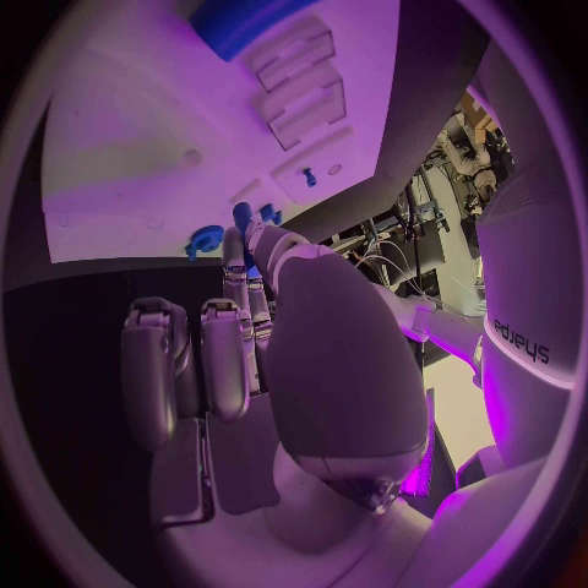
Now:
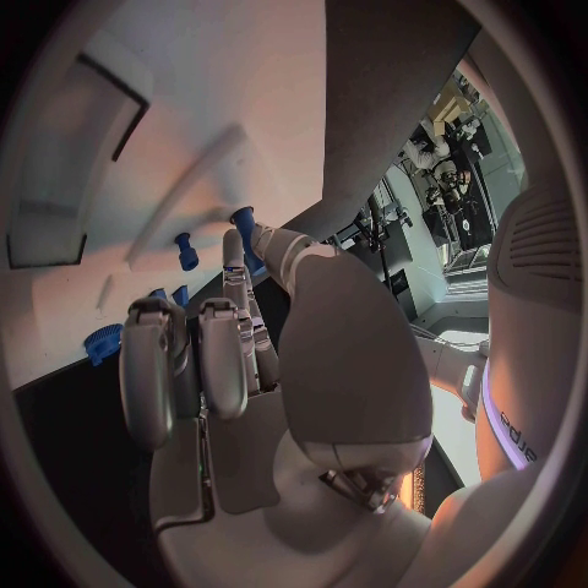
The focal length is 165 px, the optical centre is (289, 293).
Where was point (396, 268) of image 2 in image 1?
[428, 266]
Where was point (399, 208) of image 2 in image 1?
[436, 208]
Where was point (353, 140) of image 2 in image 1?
[395, 139]
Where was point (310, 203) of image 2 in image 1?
[363, 178]
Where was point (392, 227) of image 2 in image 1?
[428, 225]
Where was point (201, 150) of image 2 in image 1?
[334, 129]
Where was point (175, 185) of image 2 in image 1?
[319, 140]
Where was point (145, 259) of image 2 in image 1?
[283, 173]
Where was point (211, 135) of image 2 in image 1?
[340, 125]
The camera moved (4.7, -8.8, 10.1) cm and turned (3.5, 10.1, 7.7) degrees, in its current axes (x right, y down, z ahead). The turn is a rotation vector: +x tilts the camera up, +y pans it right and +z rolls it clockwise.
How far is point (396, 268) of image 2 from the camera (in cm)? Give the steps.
In image 1: (428, 266)
Lens distortion: too large to triangulate
Estimated depth ≈ 121.6 cm
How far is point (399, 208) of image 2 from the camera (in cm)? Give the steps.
In image 1: (436, 208)
Lens distortion: too large to triangulate
Estimated depth ≈ 100.9 cm
